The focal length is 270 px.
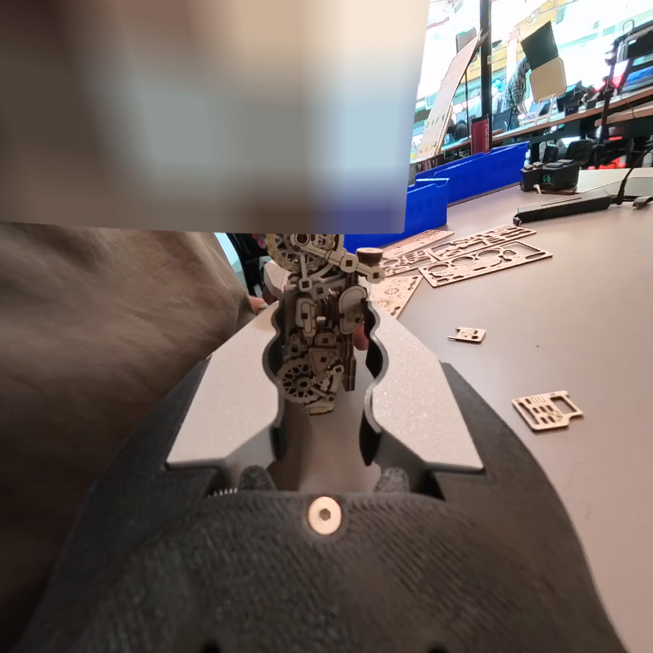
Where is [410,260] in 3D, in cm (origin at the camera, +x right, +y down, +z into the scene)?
(16.6, -13.1, 54.1)

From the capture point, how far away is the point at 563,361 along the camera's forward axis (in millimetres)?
230

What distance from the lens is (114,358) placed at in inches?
6.31

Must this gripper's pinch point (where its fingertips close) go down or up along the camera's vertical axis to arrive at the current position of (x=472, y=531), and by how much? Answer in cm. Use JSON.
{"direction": "down", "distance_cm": 5.0}

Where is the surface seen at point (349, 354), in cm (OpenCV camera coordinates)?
(1.3, 1.6, 15.8)

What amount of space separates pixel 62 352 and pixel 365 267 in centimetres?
16.2

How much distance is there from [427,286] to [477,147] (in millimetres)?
964

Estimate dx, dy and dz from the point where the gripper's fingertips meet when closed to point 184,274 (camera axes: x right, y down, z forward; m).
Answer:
(-0.121, -0.030, 0.081)

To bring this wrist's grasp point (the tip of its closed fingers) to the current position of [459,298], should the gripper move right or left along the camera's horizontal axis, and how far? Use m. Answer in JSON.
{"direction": "right", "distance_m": 0.179}

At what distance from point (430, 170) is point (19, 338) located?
3.912 feet

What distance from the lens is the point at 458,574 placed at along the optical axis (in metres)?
0.043

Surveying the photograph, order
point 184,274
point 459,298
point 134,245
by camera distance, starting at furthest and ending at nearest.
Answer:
point 459,298 → point 184,274 → point 134,245

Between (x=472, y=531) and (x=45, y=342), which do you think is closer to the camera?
(x=472, y=531)

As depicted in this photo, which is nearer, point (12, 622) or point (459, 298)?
point (12, 622)

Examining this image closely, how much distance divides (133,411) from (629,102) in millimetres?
2819

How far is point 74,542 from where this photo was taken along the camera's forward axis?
49 millimetres

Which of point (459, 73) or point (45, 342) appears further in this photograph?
point (459, 73)

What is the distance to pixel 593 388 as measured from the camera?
20.0cm

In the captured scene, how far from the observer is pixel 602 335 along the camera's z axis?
9.45 inches

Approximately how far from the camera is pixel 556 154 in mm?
671

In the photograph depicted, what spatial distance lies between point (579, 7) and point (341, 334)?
298.54 inches

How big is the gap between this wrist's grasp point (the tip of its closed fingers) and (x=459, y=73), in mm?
1438

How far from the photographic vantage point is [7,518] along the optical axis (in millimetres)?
113

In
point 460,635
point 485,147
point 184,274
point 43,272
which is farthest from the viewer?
point 485,147

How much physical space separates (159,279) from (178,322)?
39 millimetres

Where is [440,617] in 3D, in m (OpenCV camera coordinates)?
(0.016, 0.042, 0.039)

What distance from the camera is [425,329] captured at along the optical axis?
33.0cm
